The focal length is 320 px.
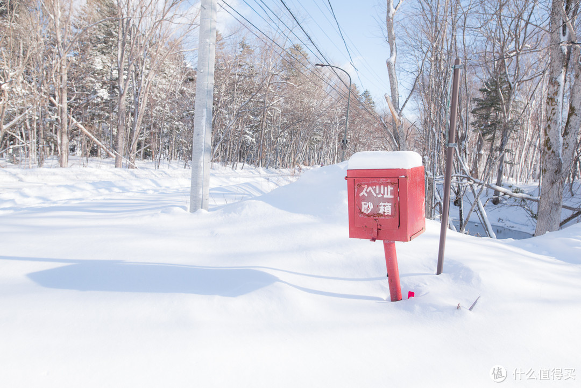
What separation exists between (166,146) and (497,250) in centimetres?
3988

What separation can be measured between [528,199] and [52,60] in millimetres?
19540

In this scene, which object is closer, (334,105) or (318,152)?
(334,105)

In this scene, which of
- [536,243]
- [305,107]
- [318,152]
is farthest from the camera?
[318,152]

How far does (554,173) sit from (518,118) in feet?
8.95

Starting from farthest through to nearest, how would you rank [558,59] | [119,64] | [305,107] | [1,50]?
[305,107]
[119,64]
[1,50]
[558,59]

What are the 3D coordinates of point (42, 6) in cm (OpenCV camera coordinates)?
(-1111, -840, 1416)

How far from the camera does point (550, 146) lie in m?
7.18

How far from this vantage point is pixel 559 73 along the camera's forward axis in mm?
7000

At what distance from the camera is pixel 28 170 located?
420 inches

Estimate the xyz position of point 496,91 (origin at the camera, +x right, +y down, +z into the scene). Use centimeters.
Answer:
(1150, -571, 1769)

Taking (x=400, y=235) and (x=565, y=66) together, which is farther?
(x=565, y=66)

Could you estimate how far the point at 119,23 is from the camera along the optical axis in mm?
16406

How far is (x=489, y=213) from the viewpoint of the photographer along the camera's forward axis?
1881cm

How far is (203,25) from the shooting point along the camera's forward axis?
475 centimetres

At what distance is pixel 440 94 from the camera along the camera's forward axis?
8906mm

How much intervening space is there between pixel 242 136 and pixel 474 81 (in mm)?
23579

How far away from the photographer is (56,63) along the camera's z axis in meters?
14.3

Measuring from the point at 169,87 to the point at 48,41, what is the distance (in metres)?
9.09

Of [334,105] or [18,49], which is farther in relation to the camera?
[334,105]

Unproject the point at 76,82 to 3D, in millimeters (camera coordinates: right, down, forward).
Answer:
(-17036, -8849, 25156)

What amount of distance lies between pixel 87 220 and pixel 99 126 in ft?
100

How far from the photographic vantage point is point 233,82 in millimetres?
24031
